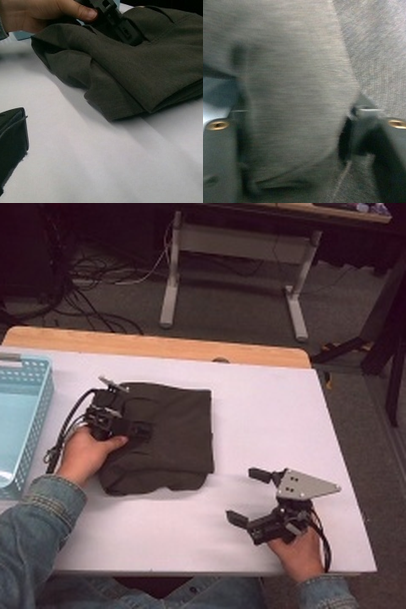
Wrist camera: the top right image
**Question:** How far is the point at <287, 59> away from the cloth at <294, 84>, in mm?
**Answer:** About 11 millimetres.

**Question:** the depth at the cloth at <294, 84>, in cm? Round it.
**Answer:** About 8 centimetres.

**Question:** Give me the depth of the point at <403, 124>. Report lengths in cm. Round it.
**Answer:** About 9 centimetres.

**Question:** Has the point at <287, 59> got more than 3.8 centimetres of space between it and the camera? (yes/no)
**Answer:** Yes.

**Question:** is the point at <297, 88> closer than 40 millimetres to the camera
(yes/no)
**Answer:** No.

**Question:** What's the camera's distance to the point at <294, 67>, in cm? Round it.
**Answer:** About 8 centimetres.

